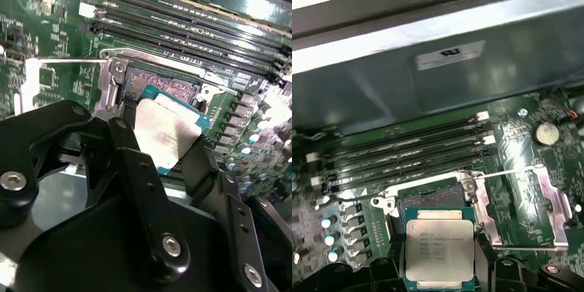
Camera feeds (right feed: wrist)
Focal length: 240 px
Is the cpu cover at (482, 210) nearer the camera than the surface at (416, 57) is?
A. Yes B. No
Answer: B
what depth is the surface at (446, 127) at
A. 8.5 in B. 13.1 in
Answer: A
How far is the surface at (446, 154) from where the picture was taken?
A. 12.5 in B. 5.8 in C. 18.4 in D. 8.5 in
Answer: D
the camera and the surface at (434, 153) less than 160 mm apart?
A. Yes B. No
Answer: B
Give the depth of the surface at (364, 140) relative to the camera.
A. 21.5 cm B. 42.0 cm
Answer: A
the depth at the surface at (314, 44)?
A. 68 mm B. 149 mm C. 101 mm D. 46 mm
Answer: A
